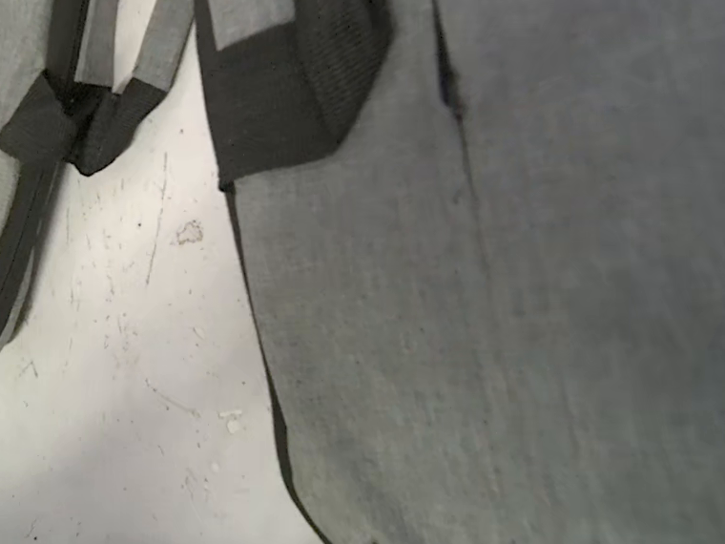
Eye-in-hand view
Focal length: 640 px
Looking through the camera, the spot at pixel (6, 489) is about 0.32 m away.
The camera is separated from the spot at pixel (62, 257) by 0.29 m.
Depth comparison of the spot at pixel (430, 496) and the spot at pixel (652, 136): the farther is the spot at pixel (430, 496).
